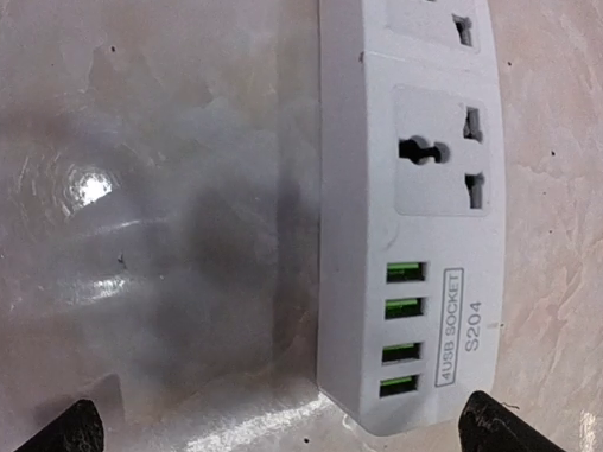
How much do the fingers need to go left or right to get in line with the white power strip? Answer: 3.5 centimetres right.
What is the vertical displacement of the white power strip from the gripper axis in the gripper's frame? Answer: 4.4 centimetres up.
